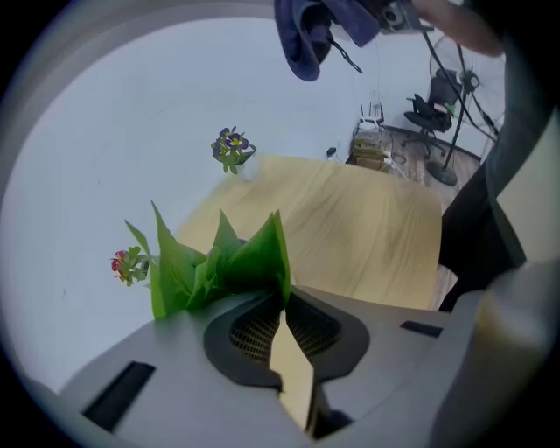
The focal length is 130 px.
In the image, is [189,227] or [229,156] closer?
[229,156]

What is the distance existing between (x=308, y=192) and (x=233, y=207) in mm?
209

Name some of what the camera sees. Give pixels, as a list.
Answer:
- leaf (261, 258)

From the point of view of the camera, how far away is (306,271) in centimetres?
20.9

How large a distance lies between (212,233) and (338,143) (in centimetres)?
123.1

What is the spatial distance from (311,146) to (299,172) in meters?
0.577

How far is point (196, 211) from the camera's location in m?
0.419

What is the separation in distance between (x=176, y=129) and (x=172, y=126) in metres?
0.015

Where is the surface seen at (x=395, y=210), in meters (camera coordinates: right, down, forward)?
(0.225, -0.025, 0.209)

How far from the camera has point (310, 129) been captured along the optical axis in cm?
70.2

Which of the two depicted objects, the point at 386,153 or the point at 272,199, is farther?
the point at 386,153

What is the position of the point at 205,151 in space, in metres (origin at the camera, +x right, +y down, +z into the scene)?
(-0.252, -0.240, 0.376)

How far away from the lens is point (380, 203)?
22.8cm

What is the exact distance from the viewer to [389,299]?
5.73 inches

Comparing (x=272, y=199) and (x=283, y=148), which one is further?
(x=283, y=148)

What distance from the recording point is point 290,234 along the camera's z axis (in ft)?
0.833

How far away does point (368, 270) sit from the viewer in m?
0.178

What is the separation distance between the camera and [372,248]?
0.635ft
